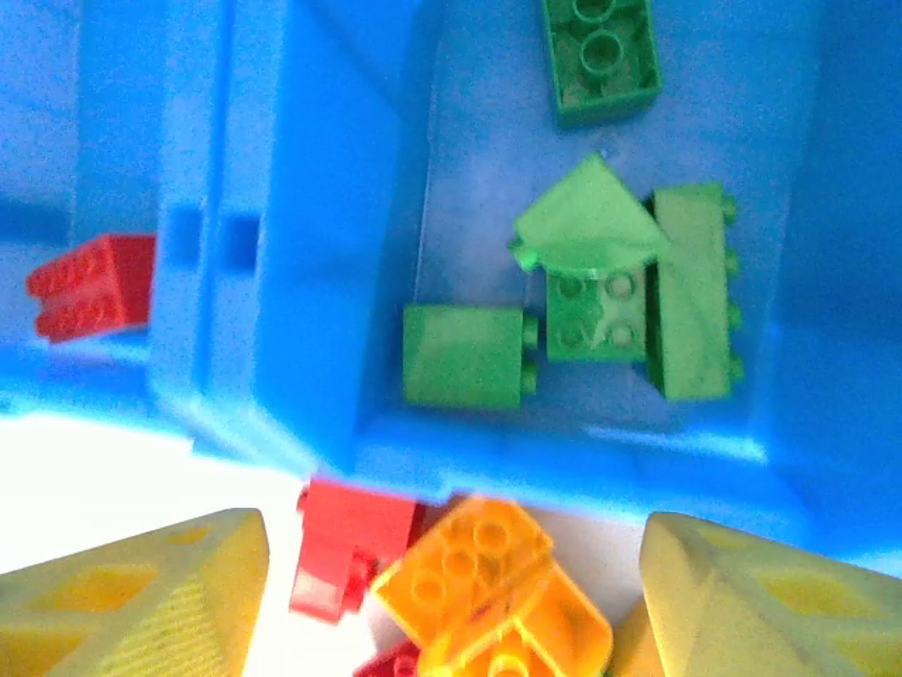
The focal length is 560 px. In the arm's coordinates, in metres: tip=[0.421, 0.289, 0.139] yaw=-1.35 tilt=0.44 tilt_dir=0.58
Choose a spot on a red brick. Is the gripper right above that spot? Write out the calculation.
Red brick: at (92, 287)
Spot straight below the gripper: (494, 438)
Error right in the image ≈ -0.140 m
Error up in the image ≈ 0.046 m
Image right, in the arm's axes = (cos(yaw), sin(yaw)) = (cos(-1.35), sin(-1.35)) = (0.219, -0.976)
Image up, in the arm's axes = (-sin(yaw), cos(yaw)) = (0.976, 0.219)
Move = error right × image right + error up × image up = -0.140 × (0.219, -0.976) + 0.046 × (0.976, 0.219) = (0.014, 0.147) m
Target = tip + move = (0.421, 0.289) + (0.014, 0.147) = (0.435, 0.436) m
Length of the move = √(0.014² + 0.147²) = 0.148 m
Lined up (within 0.02 m)? 0.148 ≥ 0.02, so no
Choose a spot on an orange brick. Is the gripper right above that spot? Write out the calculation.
Orange brick: at (486, 563)
Spot straight below the gripper: (494, 438)
Error right in the image ≈ -0.004 m
Error up in the image ≈ -0.051 m
Image right, in the arm's axes = (cos(yaw), sin(yaw)) = (cos(-1.35), sin(-1.35)) = (0.219, -0.976)
Image up, in the arm's axes = (-sin(yaw), cos(yaw)) = (0.976, 0.219)
Move = error right × image right + error up × image up = -0.004 × (0.219, -0.976) + (-0.051) × (0.976, 0.219) = (-0.051, -0.007) m
Target = tip + move = (0.421, 0.289) + (-0.051, -0.007) = (0.370, 0.282) m
Length of the move = √((-0.051)² + (-0.007)²) = 0.051 m
Lined up (within 0.02 m)? 0.051 ≥ 0.02, so no
